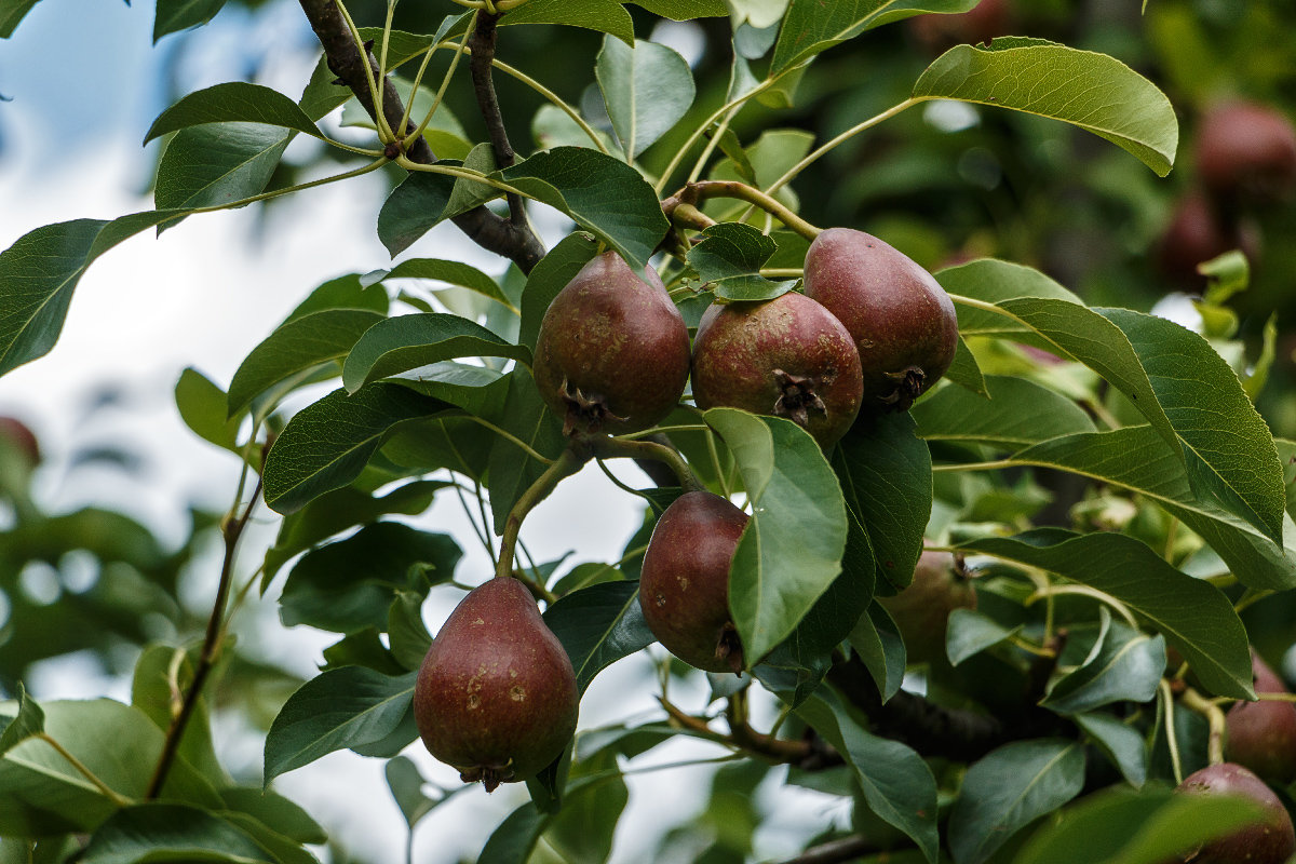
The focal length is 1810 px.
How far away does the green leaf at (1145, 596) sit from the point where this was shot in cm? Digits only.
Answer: 67.5
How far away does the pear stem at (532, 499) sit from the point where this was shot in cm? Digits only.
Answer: 60.7
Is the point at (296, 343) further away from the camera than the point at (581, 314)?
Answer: Yes.
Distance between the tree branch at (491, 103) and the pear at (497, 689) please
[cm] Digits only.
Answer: 20.4
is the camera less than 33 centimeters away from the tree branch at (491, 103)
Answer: No.
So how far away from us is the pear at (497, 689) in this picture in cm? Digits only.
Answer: 54.5
